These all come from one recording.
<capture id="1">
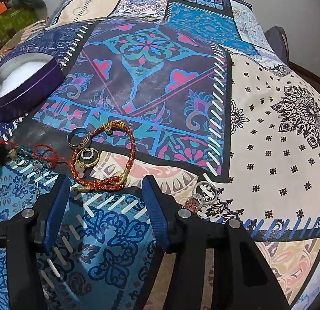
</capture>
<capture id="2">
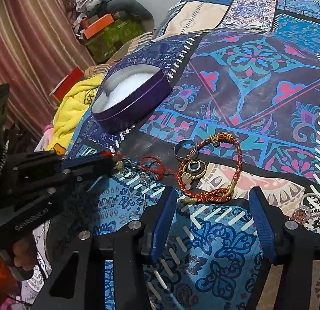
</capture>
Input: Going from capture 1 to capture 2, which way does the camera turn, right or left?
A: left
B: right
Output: A
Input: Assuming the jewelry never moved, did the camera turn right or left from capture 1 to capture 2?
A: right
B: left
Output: B
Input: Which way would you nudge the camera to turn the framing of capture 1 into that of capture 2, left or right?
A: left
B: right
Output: A
